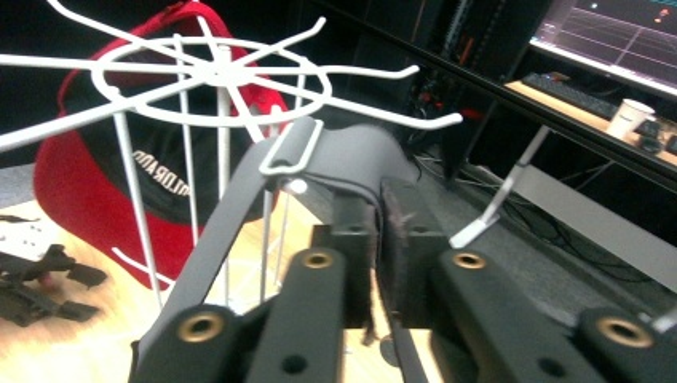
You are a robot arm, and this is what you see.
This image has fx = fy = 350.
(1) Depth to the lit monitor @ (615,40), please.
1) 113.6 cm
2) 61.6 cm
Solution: 1
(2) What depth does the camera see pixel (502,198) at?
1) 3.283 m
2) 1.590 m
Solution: 2
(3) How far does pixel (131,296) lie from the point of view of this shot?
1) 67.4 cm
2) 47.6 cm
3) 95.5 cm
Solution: 2
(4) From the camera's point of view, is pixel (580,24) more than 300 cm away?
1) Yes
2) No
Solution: 2
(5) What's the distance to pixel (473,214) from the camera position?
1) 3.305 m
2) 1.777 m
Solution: 2
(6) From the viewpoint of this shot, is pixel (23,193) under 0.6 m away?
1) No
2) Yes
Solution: 1
